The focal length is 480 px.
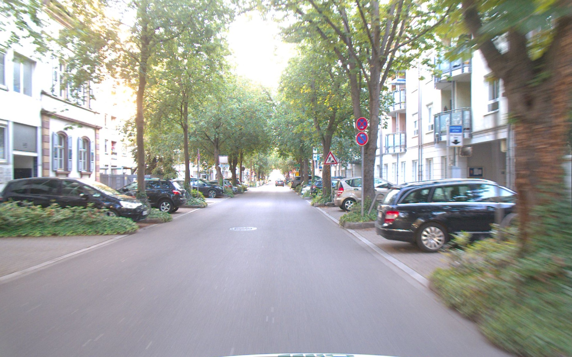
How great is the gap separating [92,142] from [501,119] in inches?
871

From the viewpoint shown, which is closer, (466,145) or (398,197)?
(398,197)

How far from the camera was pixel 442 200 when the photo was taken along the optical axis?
1022cm

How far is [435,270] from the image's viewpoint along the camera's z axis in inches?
269

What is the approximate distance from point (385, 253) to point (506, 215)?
3.68 m

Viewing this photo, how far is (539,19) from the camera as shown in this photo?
426 centimetres

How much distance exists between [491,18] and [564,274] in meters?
2.49

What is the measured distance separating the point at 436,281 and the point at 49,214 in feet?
36.6

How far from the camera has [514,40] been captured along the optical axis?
5.19m

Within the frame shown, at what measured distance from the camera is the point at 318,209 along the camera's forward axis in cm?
2310

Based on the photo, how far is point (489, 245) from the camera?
576 cm

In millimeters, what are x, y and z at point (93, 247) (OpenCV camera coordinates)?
(-4475, 1558, 10891)

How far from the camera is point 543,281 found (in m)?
4.77

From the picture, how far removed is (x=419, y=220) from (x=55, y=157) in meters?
19.7

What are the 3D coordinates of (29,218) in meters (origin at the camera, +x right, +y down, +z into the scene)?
(-7.26, 1.14, 13.37)

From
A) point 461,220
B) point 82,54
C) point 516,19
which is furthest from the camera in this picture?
point 82,54

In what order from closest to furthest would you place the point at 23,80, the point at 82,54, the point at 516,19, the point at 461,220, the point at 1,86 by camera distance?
the point at 516,19 → the point at 461,220 → the point at 82,54 → the point at 1,86 → the point at 23,80

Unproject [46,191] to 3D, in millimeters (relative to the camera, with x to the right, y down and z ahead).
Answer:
(-7620, 480, 14983)

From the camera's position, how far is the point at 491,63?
222 inches

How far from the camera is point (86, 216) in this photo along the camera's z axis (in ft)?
46.0

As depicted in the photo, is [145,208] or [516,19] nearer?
[516,19]

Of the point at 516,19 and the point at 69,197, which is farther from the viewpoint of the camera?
the point at 69,197

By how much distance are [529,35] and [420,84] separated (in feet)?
80.6
